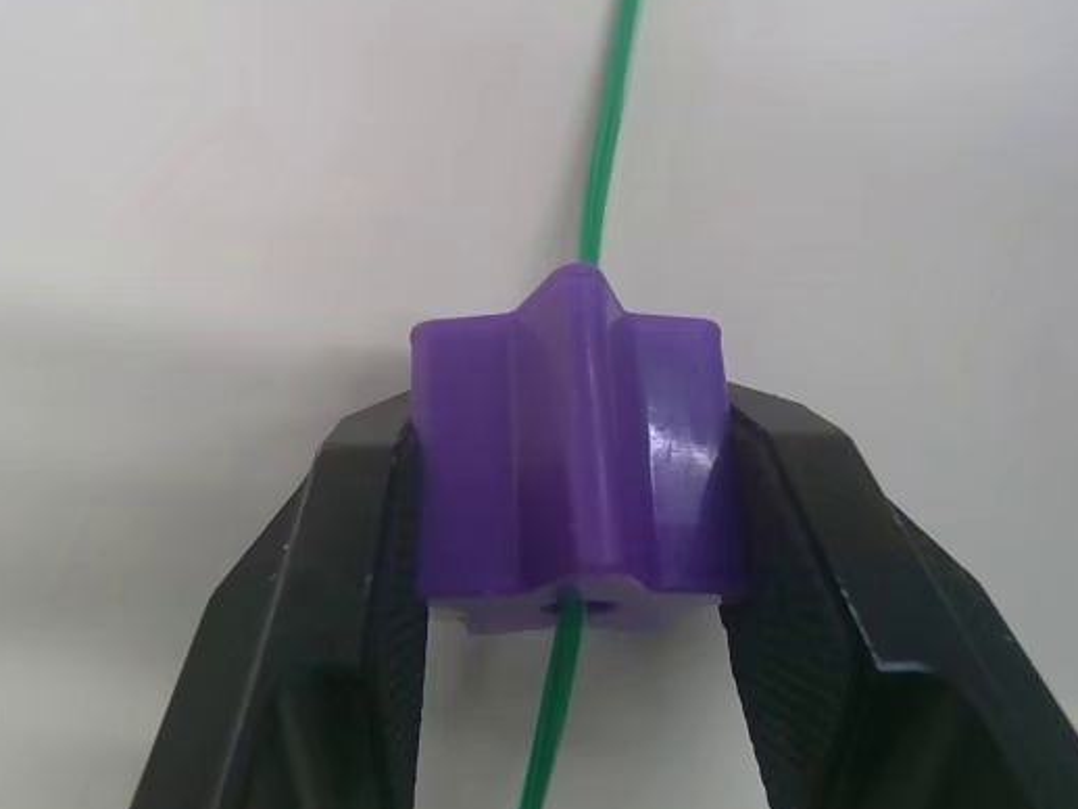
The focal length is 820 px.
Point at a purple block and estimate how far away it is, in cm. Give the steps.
Pixel: (570, 413)
Edges: (421, 453), (723, 441)
Size in pixels = √((723 - 421)² + (453 - 441)²) = 302 px
Physical size ≈ 3.0 cm
Distance = focal length × physical size / size in pixels = 820 × 3.0 / 302 = 8.1 cm
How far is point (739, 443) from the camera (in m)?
0.079
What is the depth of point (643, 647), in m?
0.088
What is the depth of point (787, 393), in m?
0.106
